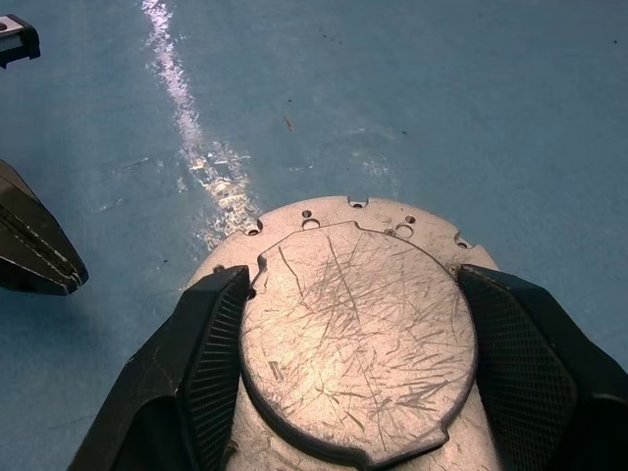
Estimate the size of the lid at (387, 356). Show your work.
True size: about 5.2 cm
Opposite edges: (249, 304), (469, 387)
Apparent size = sqrt((469 - 249)^2 + (387 - 304)^2) = 235 px
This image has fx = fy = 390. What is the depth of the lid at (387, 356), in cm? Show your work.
Distance from the camera = focal length * true size / apparent size = 390 * 5.2 / 235 = 8.6 cm
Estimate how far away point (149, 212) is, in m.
0.161
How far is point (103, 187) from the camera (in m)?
0.167
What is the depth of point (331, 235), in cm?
10.7
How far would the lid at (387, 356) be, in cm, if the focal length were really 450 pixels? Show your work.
Distance from the camera = focal length * true size / apparent size = 450 * 5.2 / 235 = 10.0 cm
